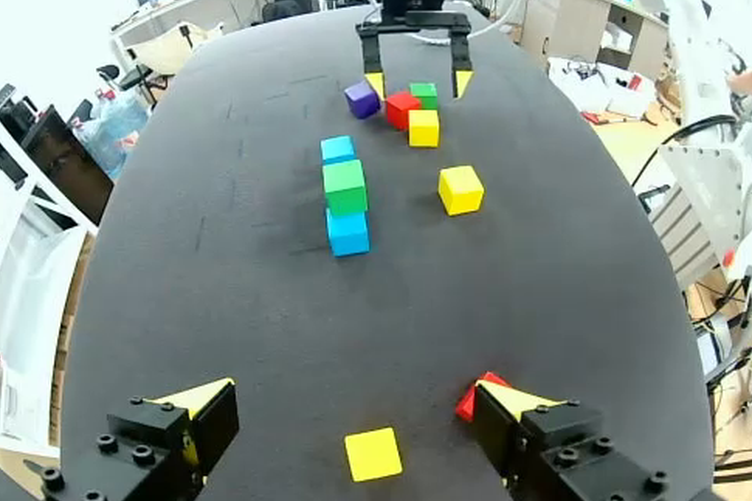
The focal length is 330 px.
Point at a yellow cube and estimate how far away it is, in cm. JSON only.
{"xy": [459, 188], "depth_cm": 26.1}
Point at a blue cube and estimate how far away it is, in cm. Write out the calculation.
Position in the image: (349, 228)
Edge pixels: (327, 234), (366, 229)
Span in the image = √((366 - 327)² + (234 - 229)²) = 39 px
True span ≈ 3.0 cm
Depth = focal length × true span / span in the image = 330 × 3.0 / 39 = 25.4 cm
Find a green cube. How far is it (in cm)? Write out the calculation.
Position in the image: (343, 177)
Edge pixels: (340, 163), (348, 212)
Span in the image = √((348 - 340)² + (212 - 163)²) = 50 px
True span ≈ 3.9 cm
Depth = focal length × true span / span in the image = 330 × 3.9 / 50 = 25.7 cm
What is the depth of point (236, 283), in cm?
27.7
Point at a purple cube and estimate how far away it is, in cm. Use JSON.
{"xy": [363, 100], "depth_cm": 34.4}
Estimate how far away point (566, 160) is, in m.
0.30
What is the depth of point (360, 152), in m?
0.34
